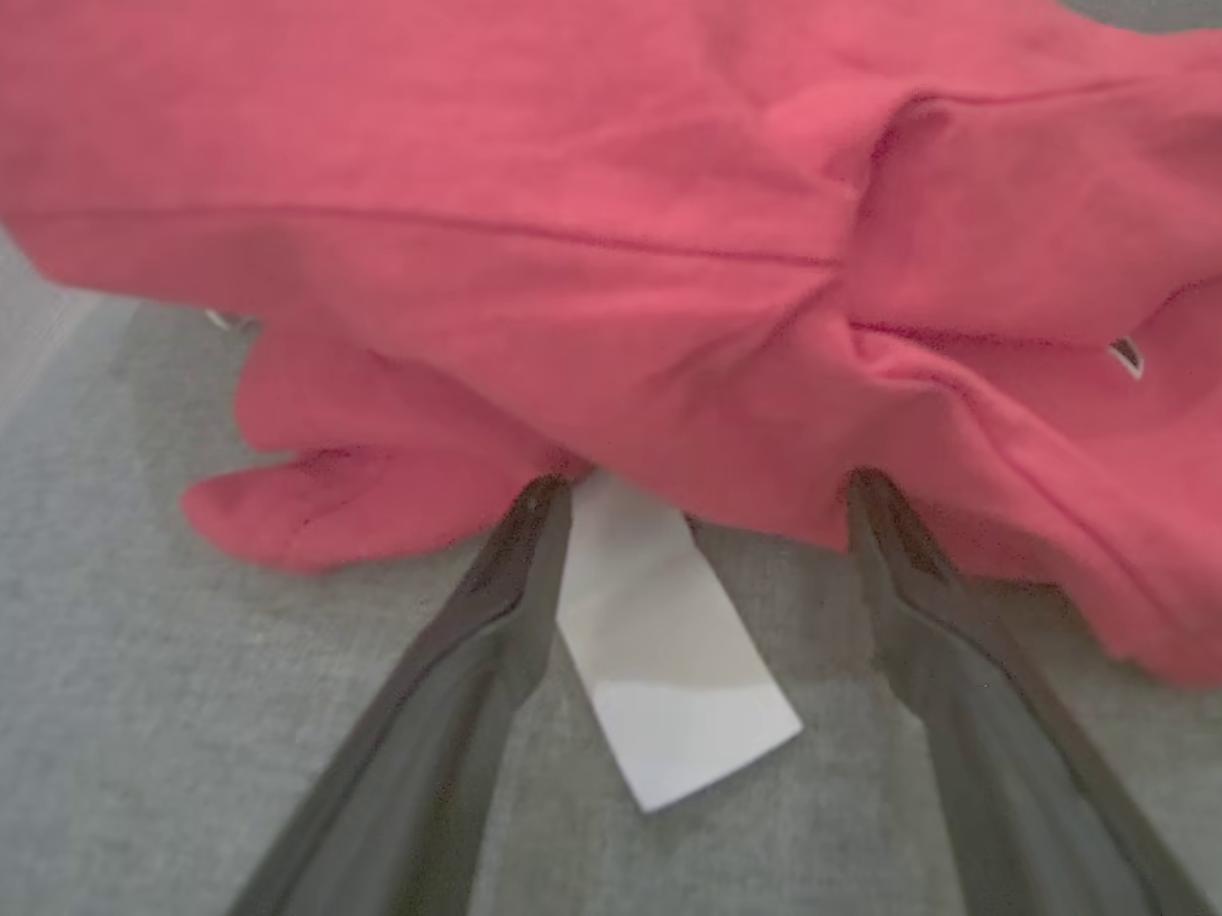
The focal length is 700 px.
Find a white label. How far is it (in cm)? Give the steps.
Pixel: (670, 652)
Opposite edges: (577, 672), (724, 588)
Apparent size = √((724 − 577)² + (672 − 588)²) = 169 px
True size ≈ 2.6 cm
Distance from the camera = focal length × true size / apparent size = 700 × 2.6 / 169 = 10.8 cm
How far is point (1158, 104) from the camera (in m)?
0.090
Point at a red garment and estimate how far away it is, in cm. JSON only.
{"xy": [677, 205], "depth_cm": 7.4}
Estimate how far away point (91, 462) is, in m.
0.132
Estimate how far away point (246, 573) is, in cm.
11.7
